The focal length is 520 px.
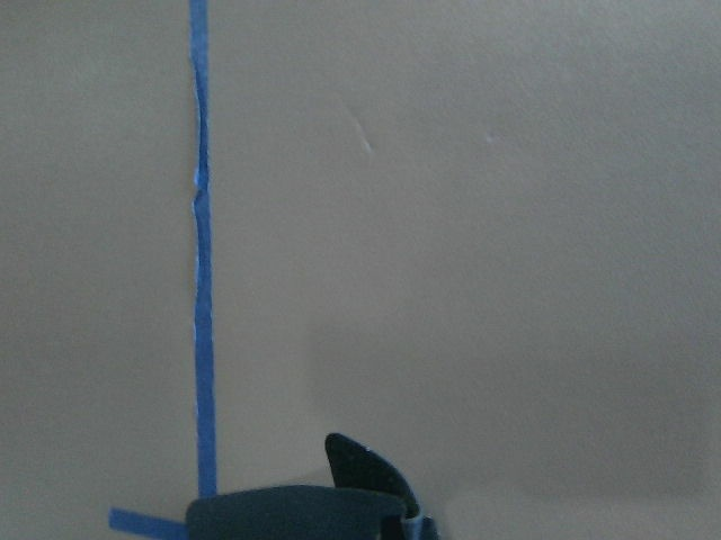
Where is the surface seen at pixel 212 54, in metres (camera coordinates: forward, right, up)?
(0.228, -0.065, 0.094)

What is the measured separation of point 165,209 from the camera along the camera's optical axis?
238mm

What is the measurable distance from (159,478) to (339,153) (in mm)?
170

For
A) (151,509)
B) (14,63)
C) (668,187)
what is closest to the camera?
(668,187)

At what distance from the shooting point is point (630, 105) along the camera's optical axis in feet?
0.543

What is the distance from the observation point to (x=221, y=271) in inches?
8.92

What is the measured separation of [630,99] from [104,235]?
0.759 ft

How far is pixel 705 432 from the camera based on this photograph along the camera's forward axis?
158 mm

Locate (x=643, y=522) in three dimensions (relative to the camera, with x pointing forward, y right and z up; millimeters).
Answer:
(164, 89, -80)

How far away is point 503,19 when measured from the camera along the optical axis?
180 mm

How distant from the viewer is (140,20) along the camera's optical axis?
24.4cm

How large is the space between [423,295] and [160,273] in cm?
12.5

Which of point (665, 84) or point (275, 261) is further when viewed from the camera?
point (275, 261)

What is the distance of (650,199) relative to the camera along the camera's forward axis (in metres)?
0.163

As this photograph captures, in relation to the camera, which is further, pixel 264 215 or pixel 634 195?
pixel 264 215

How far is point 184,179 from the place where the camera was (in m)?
0.234

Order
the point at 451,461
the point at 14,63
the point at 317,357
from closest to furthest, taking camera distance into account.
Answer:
1. the point at 451,461
2. the point at 317,357
3. the point at 14,63

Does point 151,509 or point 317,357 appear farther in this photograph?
point 151,509

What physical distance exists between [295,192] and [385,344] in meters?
0.071

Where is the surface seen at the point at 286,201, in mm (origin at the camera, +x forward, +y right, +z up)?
(214, -31, 27)

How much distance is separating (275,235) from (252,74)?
69 mm

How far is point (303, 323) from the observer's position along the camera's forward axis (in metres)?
0.211

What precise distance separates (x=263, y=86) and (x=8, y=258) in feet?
0.578
